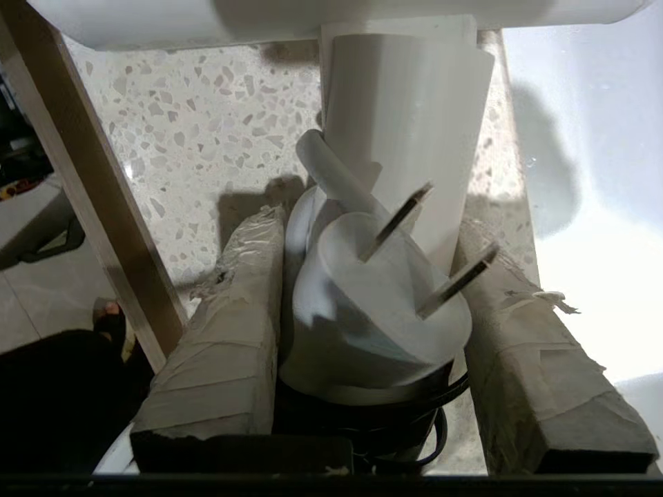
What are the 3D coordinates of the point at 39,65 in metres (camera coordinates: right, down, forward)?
(-0.360, -0.226, 0.544)

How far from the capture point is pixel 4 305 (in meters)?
1.154

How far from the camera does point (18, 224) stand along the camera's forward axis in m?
0.830

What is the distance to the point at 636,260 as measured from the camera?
30.8 centimetres

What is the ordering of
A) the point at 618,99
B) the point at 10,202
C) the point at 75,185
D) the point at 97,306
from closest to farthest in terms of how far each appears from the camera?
the point at 618,99, the point at 75,185, the point at 10,202, the point at 97,306

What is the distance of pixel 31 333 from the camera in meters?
1.177

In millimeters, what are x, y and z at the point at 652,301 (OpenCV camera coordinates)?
(226, 38, 312)

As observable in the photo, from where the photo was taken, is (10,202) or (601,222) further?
(10,202)

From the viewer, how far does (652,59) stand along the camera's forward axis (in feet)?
0.908

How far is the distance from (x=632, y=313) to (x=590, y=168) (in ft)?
0.363

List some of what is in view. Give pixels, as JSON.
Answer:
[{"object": "white plug", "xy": [368, 290]}]

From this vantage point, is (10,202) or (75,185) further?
(10,202)

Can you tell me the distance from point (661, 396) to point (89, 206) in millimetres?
631

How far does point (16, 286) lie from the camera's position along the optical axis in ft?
3.713

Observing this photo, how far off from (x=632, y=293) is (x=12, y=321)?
137.0 cm

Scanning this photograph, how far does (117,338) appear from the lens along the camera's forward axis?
1.074 metres

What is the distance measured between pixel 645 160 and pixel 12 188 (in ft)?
3.166

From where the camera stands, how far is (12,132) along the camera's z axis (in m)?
0.799
